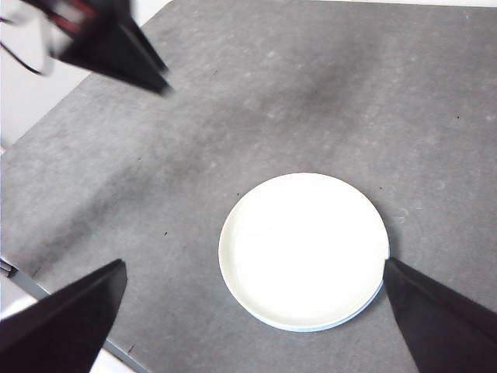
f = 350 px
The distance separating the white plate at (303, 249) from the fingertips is 0.330 meters.
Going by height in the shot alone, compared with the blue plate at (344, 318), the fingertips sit higher.
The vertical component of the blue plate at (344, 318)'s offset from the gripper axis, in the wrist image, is 0.191 meters down.
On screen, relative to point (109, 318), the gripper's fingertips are higher.
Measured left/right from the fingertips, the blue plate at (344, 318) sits 0.094 meters to the right.
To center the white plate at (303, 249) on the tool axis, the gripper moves 0.061 meters to the right and 0.164 meters down.
